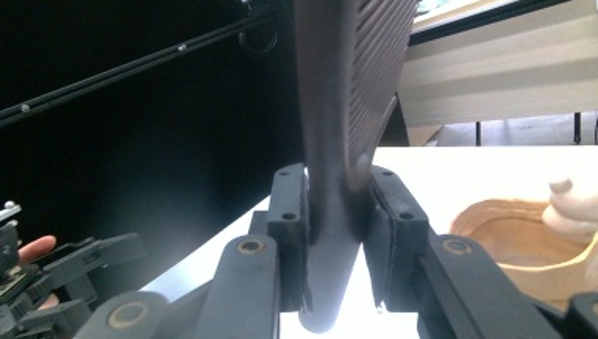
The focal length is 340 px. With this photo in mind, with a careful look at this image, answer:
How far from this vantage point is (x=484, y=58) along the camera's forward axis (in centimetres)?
132.6

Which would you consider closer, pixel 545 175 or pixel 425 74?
pixel 545 175

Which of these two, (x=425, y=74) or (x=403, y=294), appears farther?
(x=425, y=74)

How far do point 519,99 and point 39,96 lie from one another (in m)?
1.683

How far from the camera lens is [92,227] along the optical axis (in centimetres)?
114.0

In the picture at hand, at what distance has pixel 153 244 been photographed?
4.097 feet

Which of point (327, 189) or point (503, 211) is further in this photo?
point (503, 211)

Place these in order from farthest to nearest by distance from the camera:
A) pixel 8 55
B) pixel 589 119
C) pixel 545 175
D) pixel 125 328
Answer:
pixel 589 119, pixel 8 55, pixel 545 175, pixel 125 328

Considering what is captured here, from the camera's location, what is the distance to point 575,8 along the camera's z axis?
1068mm

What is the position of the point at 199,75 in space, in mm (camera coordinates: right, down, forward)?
(-387, -364, 1320)

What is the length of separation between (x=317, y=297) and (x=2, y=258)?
0.954 feet

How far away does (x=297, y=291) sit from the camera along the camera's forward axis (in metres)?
0.078

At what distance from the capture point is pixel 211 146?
4.469 ft

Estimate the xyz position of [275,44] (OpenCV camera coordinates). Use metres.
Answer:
(-0.104, -0.559, 1.521)

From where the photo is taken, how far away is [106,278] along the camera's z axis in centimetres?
116.2

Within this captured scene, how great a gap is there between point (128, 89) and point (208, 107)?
0.948 feet

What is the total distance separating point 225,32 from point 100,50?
1.511ft

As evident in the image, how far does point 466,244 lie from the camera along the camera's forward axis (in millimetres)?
69

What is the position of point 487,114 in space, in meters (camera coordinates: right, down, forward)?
(0.808, -0.234, 1.437)

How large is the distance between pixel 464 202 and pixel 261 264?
0.339 metres

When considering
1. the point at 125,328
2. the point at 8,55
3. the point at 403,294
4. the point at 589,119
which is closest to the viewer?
the point at 125,328

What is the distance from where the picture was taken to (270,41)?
4.946 ft

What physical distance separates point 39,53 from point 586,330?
133.6 centimetres
